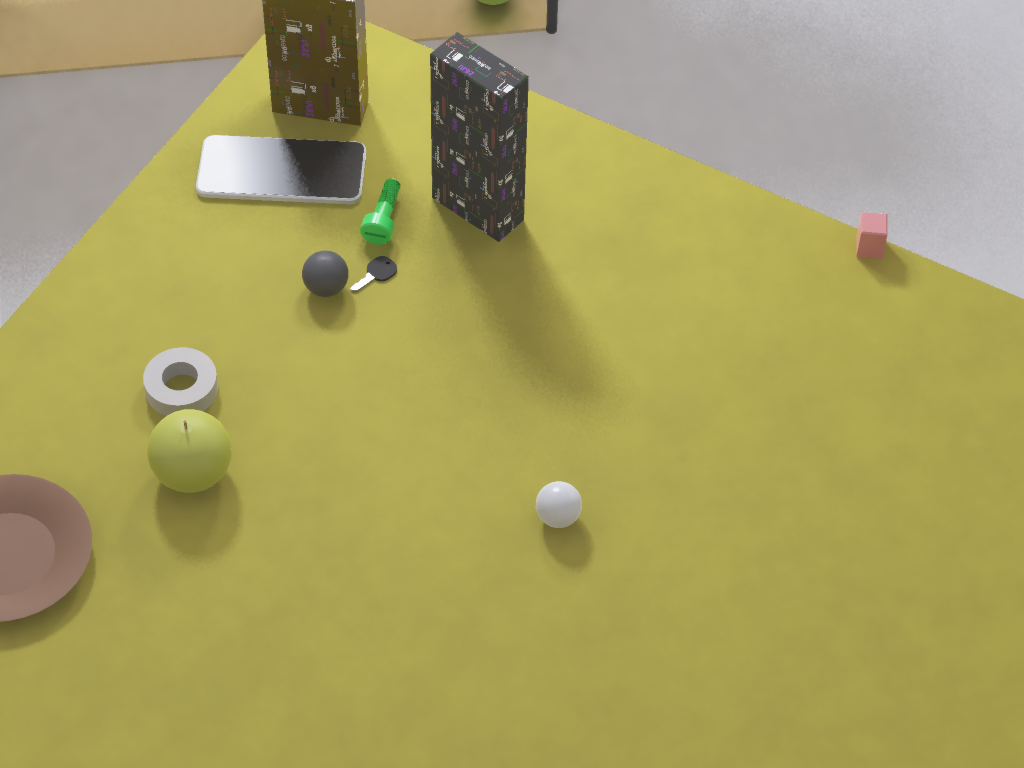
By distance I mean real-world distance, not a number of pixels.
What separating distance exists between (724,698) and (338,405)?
0.442m

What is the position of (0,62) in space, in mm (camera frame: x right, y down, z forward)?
(-776, -488, 3647)

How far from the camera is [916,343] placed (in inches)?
86.48

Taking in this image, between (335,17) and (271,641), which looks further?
(335,17)

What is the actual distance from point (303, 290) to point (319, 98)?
0.217 m

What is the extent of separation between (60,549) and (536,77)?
1779 mm

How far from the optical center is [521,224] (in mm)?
2275

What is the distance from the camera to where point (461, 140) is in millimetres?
2192

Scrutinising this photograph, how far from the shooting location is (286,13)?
2243mm

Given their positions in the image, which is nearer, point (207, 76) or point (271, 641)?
point (271, 641)

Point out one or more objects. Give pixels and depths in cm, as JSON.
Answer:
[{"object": "block", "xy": [871, 235], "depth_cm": 223.0}, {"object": "box", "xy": [478, 135], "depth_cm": 216.8}]

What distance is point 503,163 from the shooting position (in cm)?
217.7

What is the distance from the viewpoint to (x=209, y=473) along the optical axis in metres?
2.046

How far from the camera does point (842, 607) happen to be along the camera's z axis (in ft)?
6.642

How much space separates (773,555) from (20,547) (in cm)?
64.1

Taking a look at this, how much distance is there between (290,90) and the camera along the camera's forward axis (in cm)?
232.6

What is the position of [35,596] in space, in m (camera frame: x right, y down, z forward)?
(-0.397, 0.177, 2.004)

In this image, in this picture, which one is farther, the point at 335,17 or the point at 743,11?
the point at 743,11
